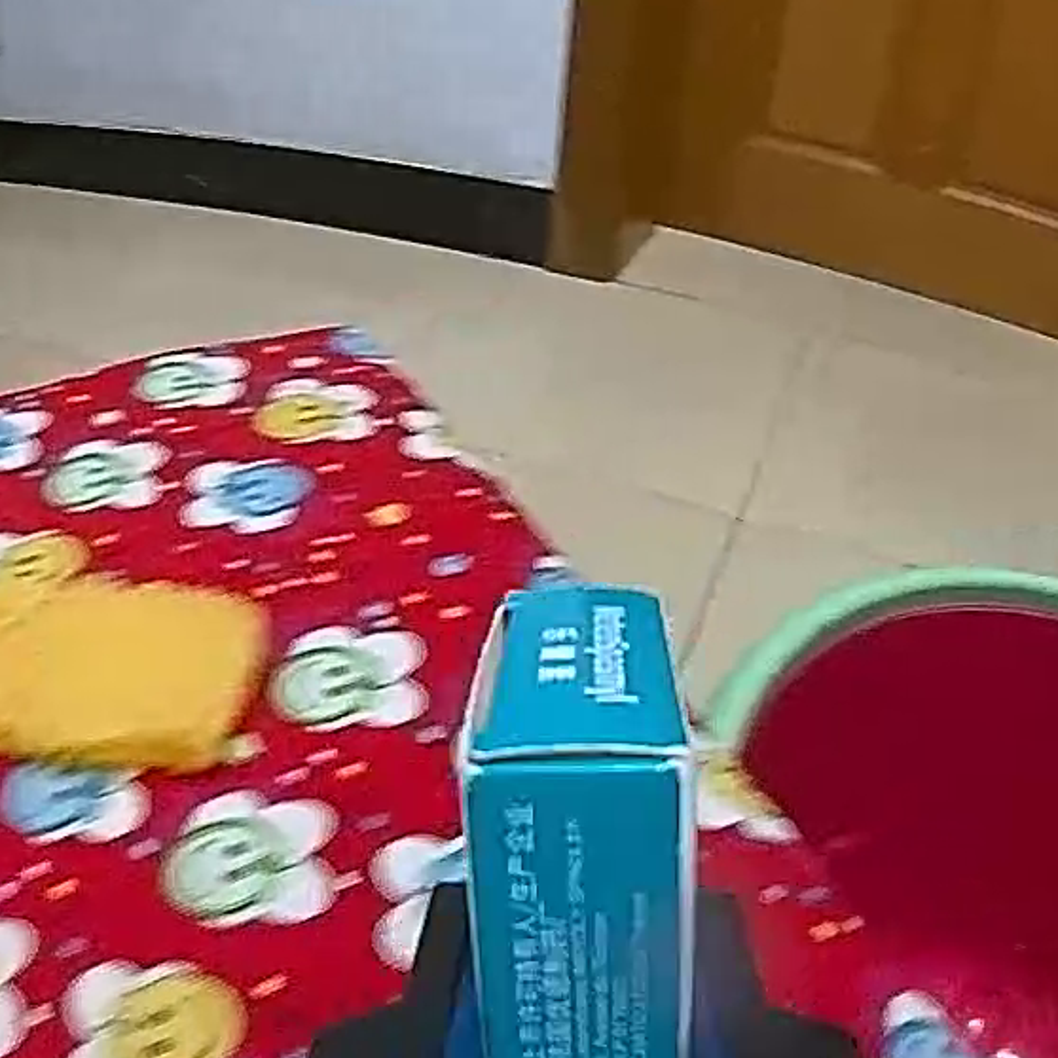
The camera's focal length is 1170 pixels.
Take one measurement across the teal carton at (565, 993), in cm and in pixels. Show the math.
Actual size: about 1.8 cm
Endpoints: (476, 993), (689, 993)
Apparent size = 689 - 476 = 213 px
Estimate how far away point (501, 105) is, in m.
1.556
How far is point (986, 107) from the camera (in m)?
1.528
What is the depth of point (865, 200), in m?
1.677
